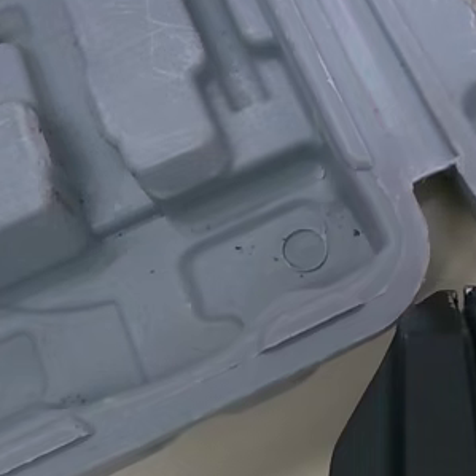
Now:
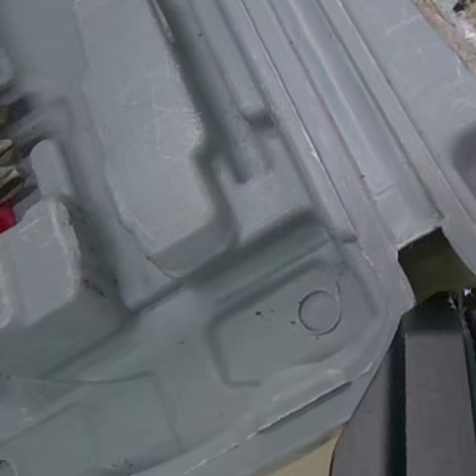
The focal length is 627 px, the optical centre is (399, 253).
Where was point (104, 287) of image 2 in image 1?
moved
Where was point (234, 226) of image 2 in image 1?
moved
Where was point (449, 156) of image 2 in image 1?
moved
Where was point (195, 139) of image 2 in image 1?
moved
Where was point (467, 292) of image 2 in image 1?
on the gripper
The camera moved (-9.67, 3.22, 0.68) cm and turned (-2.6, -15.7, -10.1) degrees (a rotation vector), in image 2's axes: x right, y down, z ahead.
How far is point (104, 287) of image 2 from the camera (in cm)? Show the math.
Match in image 1: it moved, so can't triangulate
Depth ~ 11.4 cm
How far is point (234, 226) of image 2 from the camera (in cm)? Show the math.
Match in image 1: it moved, so can't triangulate
Depth ~ 11.0 cm
